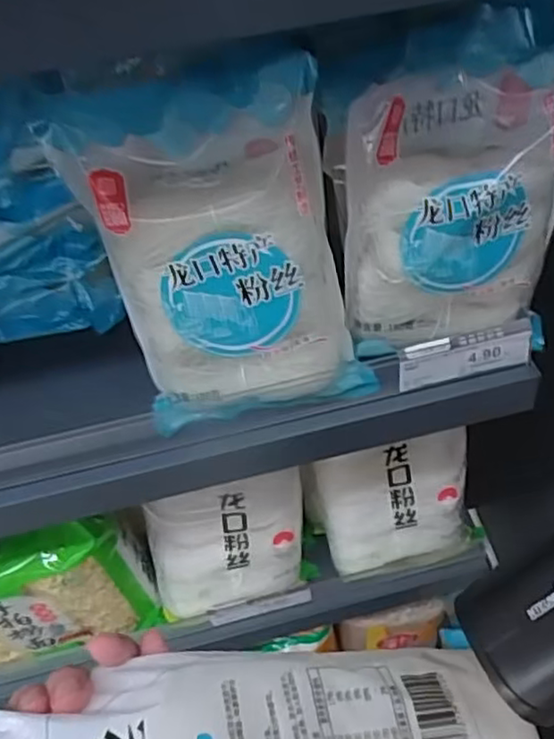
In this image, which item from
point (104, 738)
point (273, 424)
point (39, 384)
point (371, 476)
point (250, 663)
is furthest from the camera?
point (371, 476)

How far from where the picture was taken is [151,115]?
0.375 meters

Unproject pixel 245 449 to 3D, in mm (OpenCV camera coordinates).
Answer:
(-22, 57, 471)

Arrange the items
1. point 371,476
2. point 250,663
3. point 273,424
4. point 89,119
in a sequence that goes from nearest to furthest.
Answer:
point 250,663 → point 89,119 → point 273,424 → point 371,476

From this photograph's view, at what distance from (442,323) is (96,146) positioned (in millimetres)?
265

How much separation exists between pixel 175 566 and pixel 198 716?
41.8 centimetres

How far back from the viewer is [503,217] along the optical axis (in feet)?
1.371

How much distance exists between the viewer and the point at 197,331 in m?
0.436

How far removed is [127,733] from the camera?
0.771ft

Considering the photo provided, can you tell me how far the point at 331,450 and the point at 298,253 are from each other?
5.97 inches

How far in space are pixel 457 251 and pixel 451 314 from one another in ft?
0.228

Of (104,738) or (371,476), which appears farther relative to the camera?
(371,476)

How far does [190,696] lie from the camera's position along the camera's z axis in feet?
0.816

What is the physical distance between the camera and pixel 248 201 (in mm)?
388

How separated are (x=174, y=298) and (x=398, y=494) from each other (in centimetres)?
32.7

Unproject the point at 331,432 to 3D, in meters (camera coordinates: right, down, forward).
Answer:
(0.039, 0.045, 0.475)

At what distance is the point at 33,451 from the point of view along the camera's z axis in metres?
0.475

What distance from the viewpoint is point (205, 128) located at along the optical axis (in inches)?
15.14

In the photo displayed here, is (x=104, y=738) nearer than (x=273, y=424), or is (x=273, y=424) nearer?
(x=104, y=738)

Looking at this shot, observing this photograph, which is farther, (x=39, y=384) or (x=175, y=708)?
(x=39, y=384)

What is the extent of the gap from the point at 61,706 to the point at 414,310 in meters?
0.333

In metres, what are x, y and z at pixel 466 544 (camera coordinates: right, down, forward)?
(0.202, 0.186, 0.683)

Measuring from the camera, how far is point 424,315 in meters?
0.481
